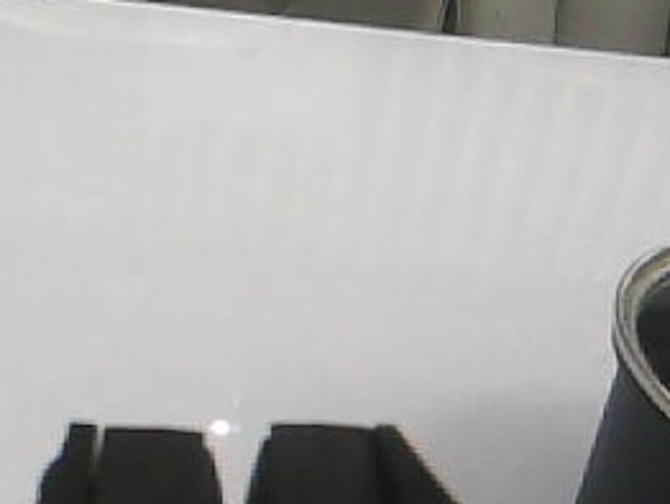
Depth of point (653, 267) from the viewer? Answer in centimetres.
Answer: It's roughly 39.7 centimetres from the lens.
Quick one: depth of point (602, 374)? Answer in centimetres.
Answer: Approximately 50.8 centimetres.
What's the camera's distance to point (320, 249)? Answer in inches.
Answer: 22.2 inches.
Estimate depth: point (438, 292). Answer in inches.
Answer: 21.5 inches.
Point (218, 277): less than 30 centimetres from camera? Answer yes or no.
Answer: no
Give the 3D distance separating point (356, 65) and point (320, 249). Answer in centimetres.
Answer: Looks like 27.1 centimetres.
